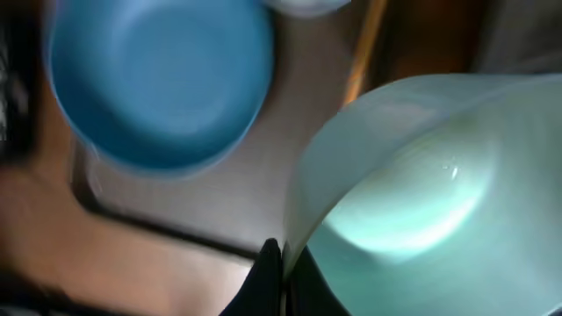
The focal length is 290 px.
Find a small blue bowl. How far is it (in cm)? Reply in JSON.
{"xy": [159, 62], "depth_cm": 28.9}
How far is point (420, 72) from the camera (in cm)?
26.8
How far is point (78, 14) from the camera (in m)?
0.254
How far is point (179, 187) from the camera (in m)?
0.311
